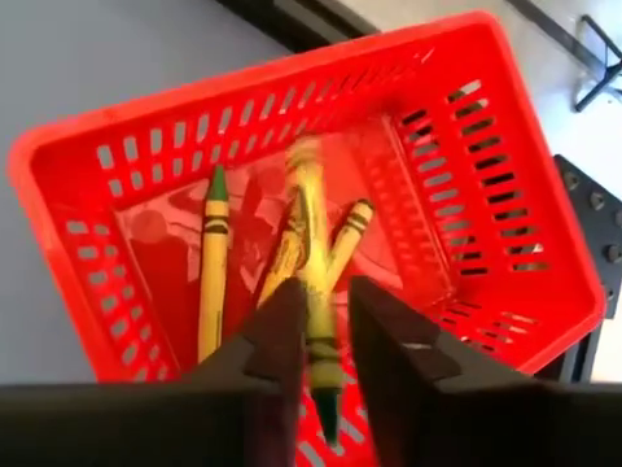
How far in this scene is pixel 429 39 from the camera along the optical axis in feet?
0.462

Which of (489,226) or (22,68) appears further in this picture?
(489,226)

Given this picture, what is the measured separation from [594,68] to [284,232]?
1.935 metres

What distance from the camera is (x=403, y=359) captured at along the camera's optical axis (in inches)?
2.71

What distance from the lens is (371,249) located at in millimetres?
181

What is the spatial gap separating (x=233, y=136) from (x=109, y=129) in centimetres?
4.5

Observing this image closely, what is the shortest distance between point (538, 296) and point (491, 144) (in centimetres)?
6.1

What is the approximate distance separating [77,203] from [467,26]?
0.135 metres

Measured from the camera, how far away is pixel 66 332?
0.135m

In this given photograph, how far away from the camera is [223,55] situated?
0.167m

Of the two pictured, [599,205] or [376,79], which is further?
[599,205]

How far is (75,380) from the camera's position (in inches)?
5.31

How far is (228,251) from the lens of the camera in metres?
0.154

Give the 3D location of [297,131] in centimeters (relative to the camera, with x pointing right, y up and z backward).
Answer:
(-0.5, 3.8, -16.0)

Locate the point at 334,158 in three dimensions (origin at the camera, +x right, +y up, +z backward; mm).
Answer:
(10, 31, -178)

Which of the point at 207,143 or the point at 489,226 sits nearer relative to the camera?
the point at 207,143

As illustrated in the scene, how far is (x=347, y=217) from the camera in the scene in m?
0.174
